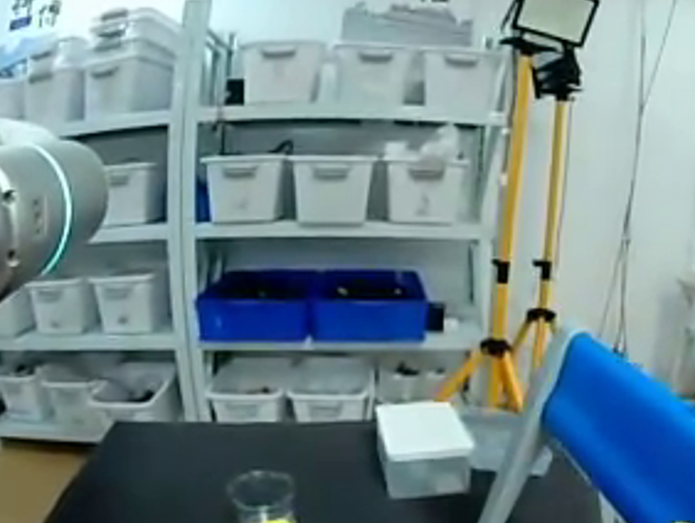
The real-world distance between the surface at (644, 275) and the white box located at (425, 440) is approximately 2.36 m.
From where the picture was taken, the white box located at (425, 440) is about 0.58 m away.
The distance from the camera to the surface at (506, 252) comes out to 1.75 m.
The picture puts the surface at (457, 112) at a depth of 1.77 m.
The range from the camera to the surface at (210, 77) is 2.01 m.
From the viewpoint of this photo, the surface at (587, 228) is 2.38 m away.
